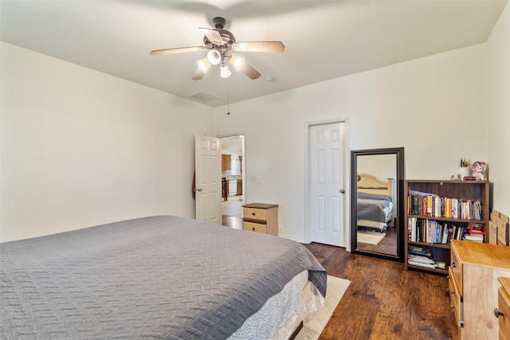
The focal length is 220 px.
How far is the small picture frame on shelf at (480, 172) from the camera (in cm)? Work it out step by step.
Opposite edges: (479, 161), (479, 180)
Actual span ~ 20.4 cm
Span in pixels = 180 - 161 = 19 px
Distance = focal length * actual span / span in pixels = 220 * 20.4 / 19 = 236.2 cm
